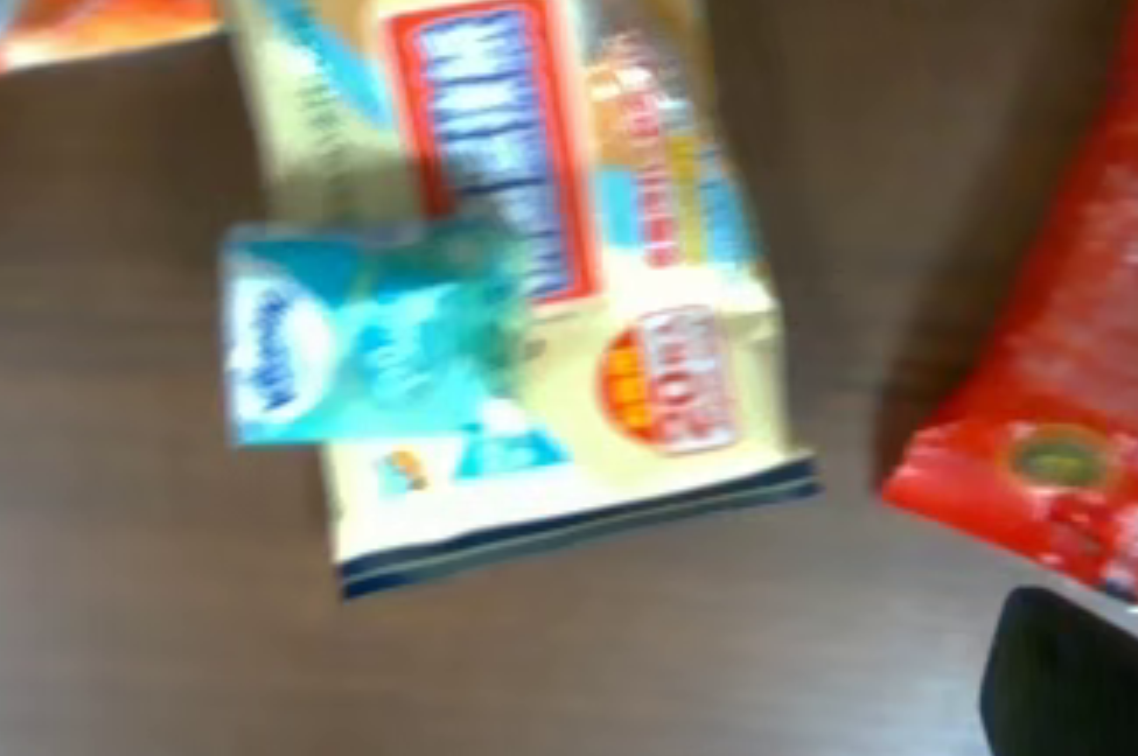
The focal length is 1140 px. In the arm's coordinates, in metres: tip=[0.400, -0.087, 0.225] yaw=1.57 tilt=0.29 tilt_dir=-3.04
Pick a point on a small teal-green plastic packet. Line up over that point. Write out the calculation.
Small teal-green plastic packet: at (376, 313)
Where the gripper would land: (454, 275)
Error right in the picture ≈ -0.018 m
Error up in the picture ≈ -0.009 m
Picture right, in the arm's axes = (cos(yaw), sin(yaw)) = (cos(1.57), sin(1.57)) = (0.001, 1.000)
Picture up, in the arm's axes = (-sin(yaw), cos(yaw)) = (-1.000, 0.001)
Move = error right × picture right + error up × picture up = -0.018 × (0.001, 1.000) + (-0.009) × (-1.000, 0.001) = (0.009, -0.018) m
New position = tip + move = (0.400, -0.087) + (0.009, -0.018) = (0.409, -0.105) m
Distance to move = √(0.009² + (-0.018)²) = 0.02012 m
Already lined up (within 0.02 m)? 0.02012 ≥ 0.02, so no
